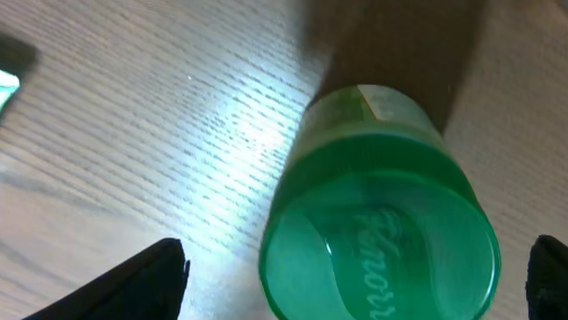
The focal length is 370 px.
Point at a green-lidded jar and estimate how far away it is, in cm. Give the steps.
Pixel: (381, 254)
Opposite edges: (271, 209), (481, 209)
Span in the image = 481 - 271 = 210 px
Real span: about 5.4 cm
Distance = focal length * real span / span in the image = 370 * 5.4 / 210 = 9.5 cm
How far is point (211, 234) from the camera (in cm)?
20.1
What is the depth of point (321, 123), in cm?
12.9
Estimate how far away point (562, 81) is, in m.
0.162
